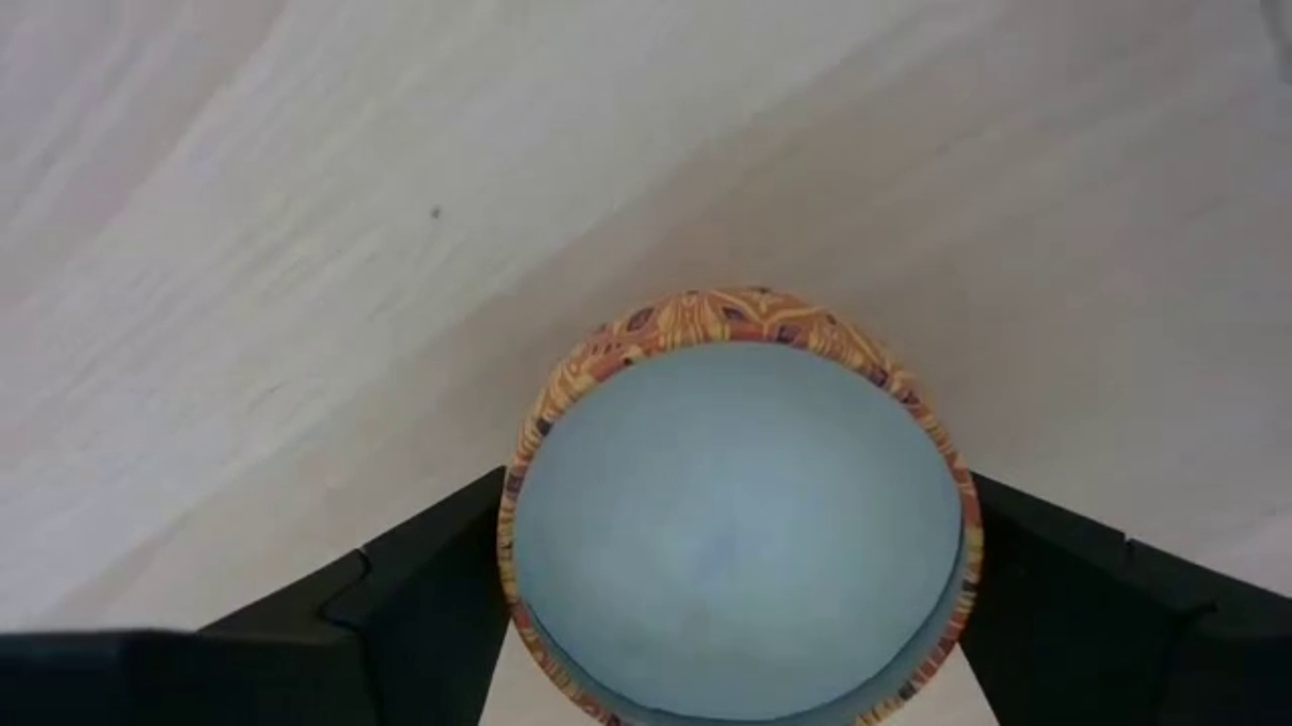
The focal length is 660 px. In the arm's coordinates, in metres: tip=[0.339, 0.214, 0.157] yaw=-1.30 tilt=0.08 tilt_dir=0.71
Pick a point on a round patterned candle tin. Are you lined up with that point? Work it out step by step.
Round patterned candle tin: at (737, 527)
Going straight down, the gripper lands at: (711, 483)
Error right in the picture ~ 0.001 m
Error up in the picture ~ 0.008 m, after correcting for the viewing angle (in raw pixels, the point is below the landing spot)
Picture right, in the arm's axes = (cos(yaw), sin(yaw)) = (cos(-1.30), sin(-1.30)) = (0.267, -0.964)
Picture up, in the arm's axes = (-sin(yaw), cos(yaw)) = (0.964, 0.267)
Move = error right * picture right + error up * picture up = 0.001 * (0.267, -0.964) + 0.008 * (0.964, 0.267) = (0.008, 0.001) m
Goal = tip + move = (0.339, 0.214) + (0.008, 0.001) = (0.347, 0.215) m
Length of the move = sqrt(0.008**2 + 0.001**2) = 0.008 m
Lined up (within 0.02 m)? 0.008 < 0.02, so yes
